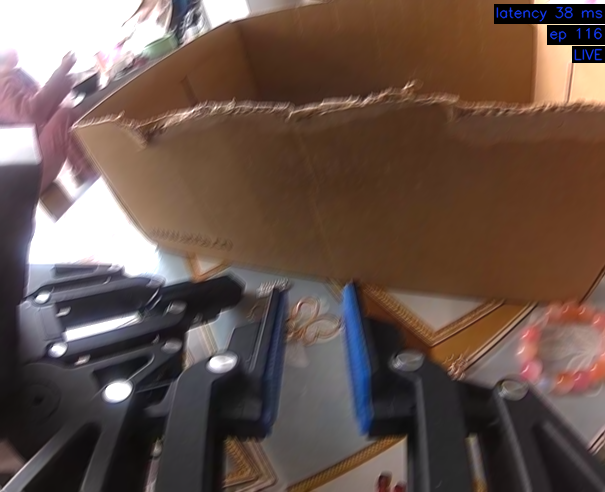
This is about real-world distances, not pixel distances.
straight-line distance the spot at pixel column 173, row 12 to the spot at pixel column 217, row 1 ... 32.6 cm
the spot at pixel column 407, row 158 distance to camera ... 11.4 cm
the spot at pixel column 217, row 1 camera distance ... 153.6 cm
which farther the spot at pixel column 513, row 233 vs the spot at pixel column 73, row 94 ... the spot at pixel column 73, row 94
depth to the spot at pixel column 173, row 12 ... 163.9 cm
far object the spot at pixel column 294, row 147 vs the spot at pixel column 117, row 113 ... the spot at pixel column 117, row 113
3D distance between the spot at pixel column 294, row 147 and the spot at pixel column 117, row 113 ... 16.0 cm
